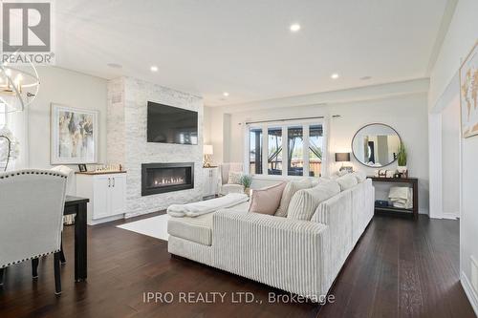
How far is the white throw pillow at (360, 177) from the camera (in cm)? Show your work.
Edge pixels: (354, 171), (361, 182)
True span ≈ 21.2 cm
Span in pixels = √((361 − 354)² + (182 − 171)²) = 13 px
Focal length ≈ 250 px
Depth = focal length × true span ÷ span in pixels = 250 × 21.2 ÷ 13 = 407.7 cm
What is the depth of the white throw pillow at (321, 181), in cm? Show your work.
Edge pixels: (311, 184), (329, 178)
True span ≈ 24.4 cm
Span in pixels = √((329 − 311)² + (184 − 178)²) = 19 px
Depth = focal length × true span ÷ span in pixels = 250 × 24.4 ÷ 19 = 321.1 cm
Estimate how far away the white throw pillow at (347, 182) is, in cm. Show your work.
Edge pixels: (339, 185), (356, 177)
True span ≈ 25.2 cm
Span in pixels = √((356 − 339)² + (185 − 177)²) = 19 px
Depth = focal length × true span ÷ span in pixels = 250 × 25.2 ÷ 19 = 331.6 cm
